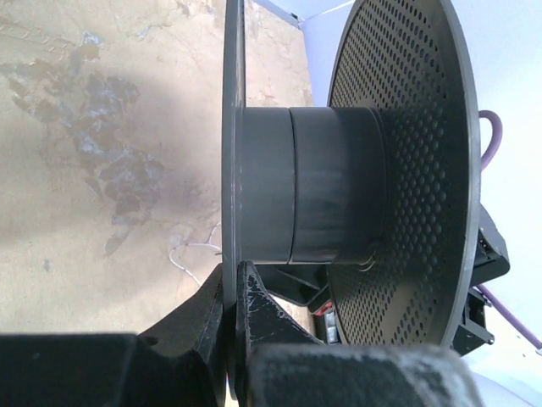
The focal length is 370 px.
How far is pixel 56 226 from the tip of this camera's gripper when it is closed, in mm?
207

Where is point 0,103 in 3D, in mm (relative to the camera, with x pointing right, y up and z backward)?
(-197, 72, -255)

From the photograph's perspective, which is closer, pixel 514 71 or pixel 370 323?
pixel 370 323

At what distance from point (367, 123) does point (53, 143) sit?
0.257m

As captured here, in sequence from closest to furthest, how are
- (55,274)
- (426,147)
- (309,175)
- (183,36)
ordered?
(426,147) < (309,175) < (55,274) < (183,36)

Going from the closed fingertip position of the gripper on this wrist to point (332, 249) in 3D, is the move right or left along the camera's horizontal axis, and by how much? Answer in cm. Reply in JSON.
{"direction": "right", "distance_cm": 3.9}

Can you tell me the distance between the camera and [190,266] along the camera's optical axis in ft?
1.354

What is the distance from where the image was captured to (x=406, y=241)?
0.421 feet

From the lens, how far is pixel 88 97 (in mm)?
319

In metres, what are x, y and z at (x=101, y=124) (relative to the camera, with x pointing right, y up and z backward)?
(-0.156, 0.073, -0.328)

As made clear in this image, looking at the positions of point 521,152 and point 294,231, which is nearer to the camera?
point 294,231

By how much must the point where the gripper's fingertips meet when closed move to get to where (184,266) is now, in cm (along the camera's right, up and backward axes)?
(-8.4, -4.5, -25.8)

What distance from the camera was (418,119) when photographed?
12.1cm

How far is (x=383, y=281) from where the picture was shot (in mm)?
145

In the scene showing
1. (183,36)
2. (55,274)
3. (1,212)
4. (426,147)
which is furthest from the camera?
(183,36)

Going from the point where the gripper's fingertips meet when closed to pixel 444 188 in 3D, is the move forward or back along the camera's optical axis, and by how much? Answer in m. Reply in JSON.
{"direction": "back", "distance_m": 0.040}

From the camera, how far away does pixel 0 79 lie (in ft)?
0.841

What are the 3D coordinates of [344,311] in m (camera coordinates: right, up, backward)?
(0.037, -0.055, -0.185)

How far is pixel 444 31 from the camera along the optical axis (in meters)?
0.107

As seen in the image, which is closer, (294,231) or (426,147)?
(426,147)

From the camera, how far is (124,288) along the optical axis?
13.10 inches

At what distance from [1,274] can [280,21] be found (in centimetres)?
63.5

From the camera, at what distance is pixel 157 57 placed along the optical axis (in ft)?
1.313

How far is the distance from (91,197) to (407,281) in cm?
27.8

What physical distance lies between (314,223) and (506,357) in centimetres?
34.8

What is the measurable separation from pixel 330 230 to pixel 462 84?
6.9 centimetres

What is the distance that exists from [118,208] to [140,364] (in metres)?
0.327
